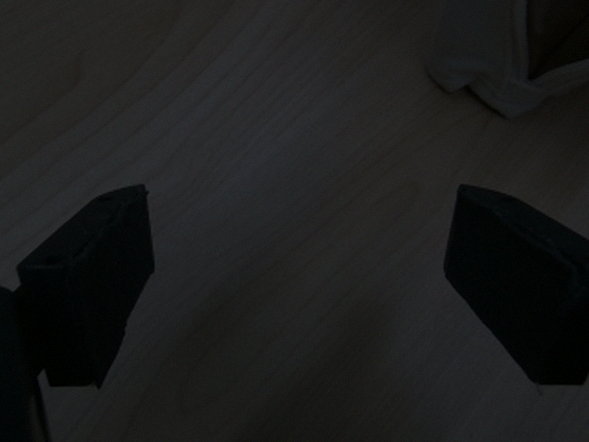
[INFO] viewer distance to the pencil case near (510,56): 5.4 inches.
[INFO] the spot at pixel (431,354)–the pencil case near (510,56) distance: 4.0 inches.
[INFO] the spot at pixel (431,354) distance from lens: 4.8 inches.
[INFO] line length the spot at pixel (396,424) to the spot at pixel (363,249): 2.1 inches.
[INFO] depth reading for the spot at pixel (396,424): 4.5 inches.
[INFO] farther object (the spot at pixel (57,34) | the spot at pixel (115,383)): The spot at pixel (57,34).
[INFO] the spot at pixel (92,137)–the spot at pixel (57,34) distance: 2.2 inches.
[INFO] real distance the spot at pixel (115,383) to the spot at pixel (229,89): 4.3 inches.
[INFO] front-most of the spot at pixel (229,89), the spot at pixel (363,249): The spot at pixel (363,249).
